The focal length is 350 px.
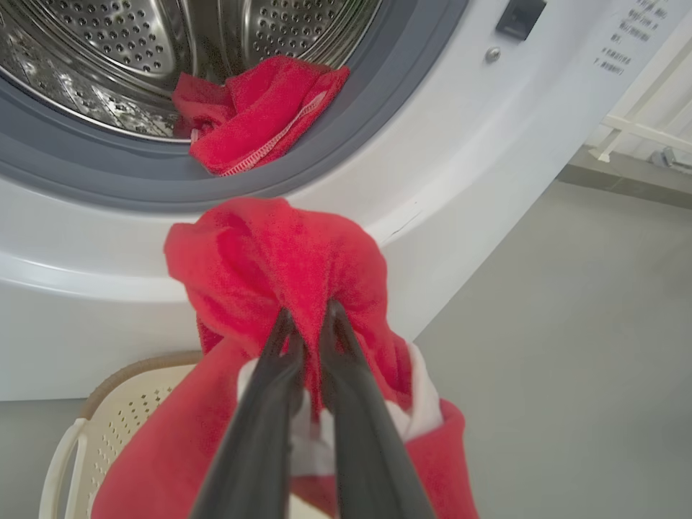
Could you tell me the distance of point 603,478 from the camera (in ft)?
1.892

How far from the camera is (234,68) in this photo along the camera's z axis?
505mm

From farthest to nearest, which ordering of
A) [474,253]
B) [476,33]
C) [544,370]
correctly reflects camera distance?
[544,370], [474,253], [476,33]

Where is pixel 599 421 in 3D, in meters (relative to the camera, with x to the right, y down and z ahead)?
(0.469, 0.300, 0.660)

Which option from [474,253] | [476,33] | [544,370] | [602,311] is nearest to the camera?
[476,33]

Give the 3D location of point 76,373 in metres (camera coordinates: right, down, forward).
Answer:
(-0.281, 0.118, 0.328)

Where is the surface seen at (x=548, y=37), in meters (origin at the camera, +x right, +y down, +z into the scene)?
(0.120, -0.132, 0.219)

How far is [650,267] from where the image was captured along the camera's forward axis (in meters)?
1.193

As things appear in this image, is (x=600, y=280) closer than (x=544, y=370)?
No

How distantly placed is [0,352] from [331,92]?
1.192 ft

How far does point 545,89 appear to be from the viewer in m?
0.233

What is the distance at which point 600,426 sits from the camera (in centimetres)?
65.2

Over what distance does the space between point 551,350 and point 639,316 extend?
39.9 cm

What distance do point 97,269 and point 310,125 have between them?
0.651 feet

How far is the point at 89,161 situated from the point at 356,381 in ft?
0.776

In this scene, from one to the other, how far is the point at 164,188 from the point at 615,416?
2.815ft

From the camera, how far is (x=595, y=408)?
680 millimetres

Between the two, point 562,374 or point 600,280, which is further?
point 600,280

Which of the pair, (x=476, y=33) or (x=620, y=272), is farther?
(x=620, y=272)

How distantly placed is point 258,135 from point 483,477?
0.551m

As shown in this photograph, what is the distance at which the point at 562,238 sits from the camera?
1.150 m

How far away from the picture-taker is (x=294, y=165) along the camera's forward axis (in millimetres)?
238

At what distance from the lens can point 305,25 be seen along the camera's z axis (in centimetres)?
48.2
